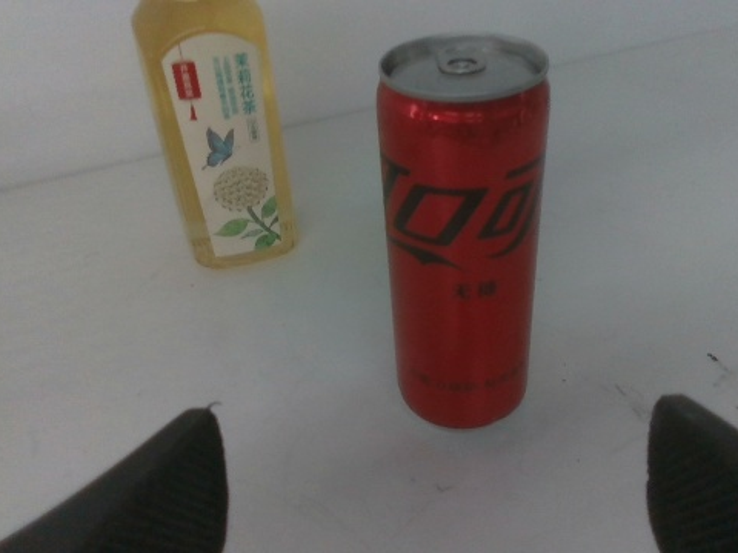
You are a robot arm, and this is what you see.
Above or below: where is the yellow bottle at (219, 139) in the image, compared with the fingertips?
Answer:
The yellow bottle at (219, 139) appears above the fingertips in the image.
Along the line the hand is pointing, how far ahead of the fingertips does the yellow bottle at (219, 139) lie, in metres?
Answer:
About 0.250 metres, forward only.
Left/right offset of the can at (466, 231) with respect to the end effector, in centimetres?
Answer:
1.4 centimetres to the right, more or less.
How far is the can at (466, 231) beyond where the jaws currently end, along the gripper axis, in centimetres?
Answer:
The can at (466, 231): 11.9 centimetres.
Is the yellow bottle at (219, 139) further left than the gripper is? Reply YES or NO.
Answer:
YES
